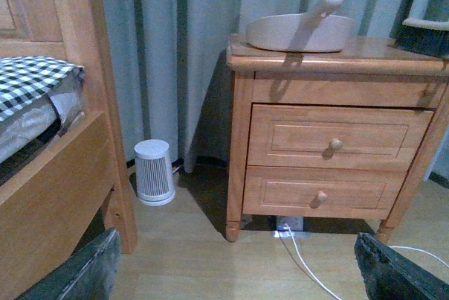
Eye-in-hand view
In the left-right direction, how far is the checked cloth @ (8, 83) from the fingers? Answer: 10.8 inches left.
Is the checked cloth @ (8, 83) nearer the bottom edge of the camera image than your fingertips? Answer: No.
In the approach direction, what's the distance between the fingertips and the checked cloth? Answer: Around 12.7 inches.
